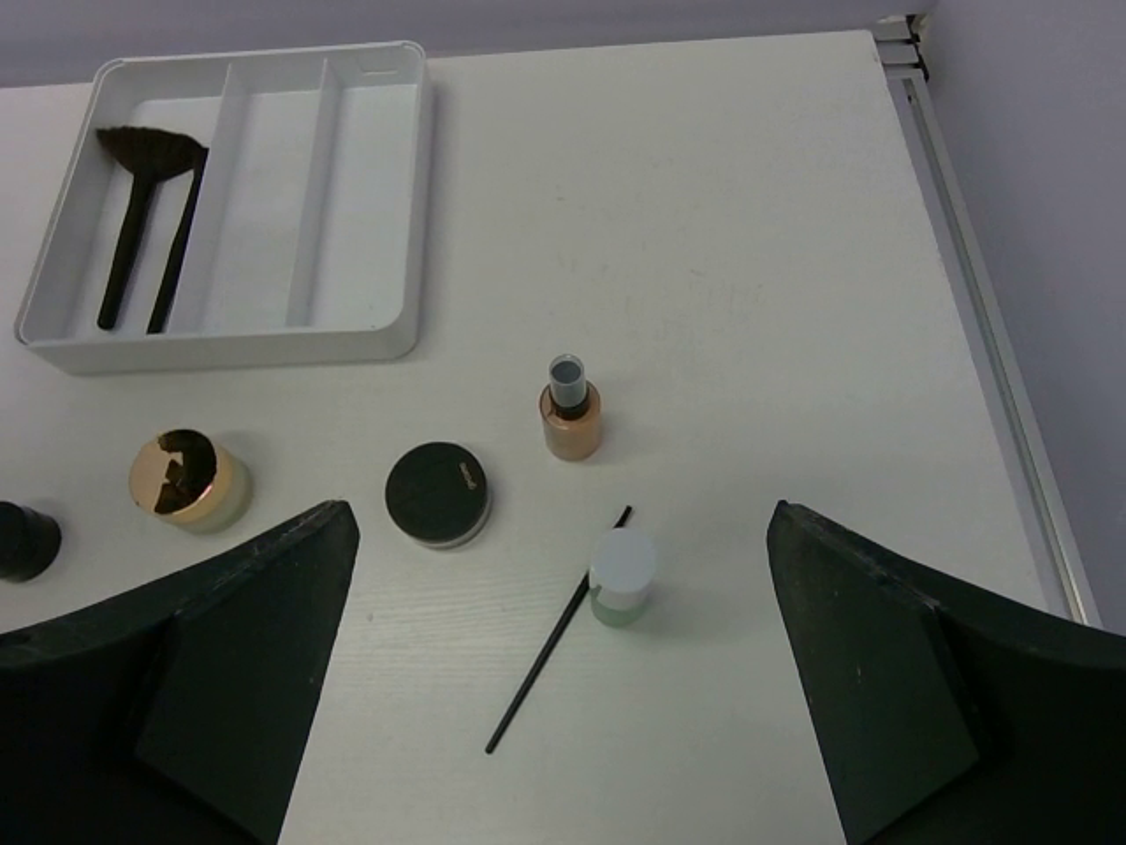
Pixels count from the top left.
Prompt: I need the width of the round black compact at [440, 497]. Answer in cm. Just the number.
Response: 6.2

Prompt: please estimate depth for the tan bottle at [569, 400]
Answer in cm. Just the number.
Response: 38.1

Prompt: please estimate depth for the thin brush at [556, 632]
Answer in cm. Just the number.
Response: 40.6

